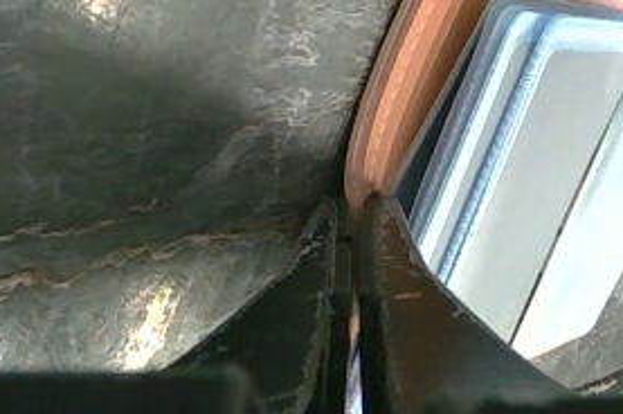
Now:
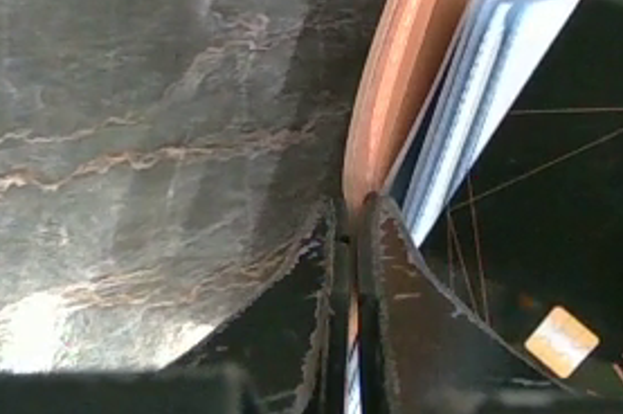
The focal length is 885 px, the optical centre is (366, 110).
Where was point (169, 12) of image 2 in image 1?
[209, 89]
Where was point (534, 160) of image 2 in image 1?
moved
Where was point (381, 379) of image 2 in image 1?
on the gripper
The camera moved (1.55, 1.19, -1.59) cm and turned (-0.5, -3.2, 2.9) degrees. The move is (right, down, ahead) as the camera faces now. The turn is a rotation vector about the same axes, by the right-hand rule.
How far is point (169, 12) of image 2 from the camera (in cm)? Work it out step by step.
In image 1: (209, 89)
Lens distortion: small
With the camera's turn undone = (209, 89) rotated by (0.5, 3.2, -2.9) degrees = (258, 88)
Parallax in x = 258 - 169 = 89 px
Pixels from centre = 258 - 366 = -108 px
Depth = (focal length × move right - pixels from centre × move ahead) / parallax = (885 × 1.55 - (-108) × (-1.59)) / 89 = (1371.75 - 171.72) / 89 = 1200.03 / 89 = 13.5 cm
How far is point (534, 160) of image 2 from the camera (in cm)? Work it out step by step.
In image 1: it moved, so can't triangulate
Depth ≈ 13.5 cm
